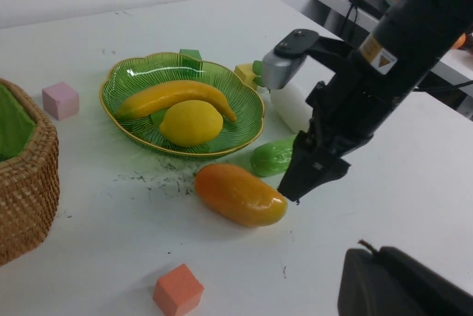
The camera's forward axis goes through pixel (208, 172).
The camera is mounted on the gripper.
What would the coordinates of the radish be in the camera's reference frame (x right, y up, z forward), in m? [0.133, 0.108, 0.670]
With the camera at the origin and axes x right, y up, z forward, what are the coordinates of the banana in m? [-0.060, 0.116, 0.628]
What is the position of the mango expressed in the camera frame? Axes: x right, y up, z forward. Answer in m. [0.037, -0.027, 0.497]
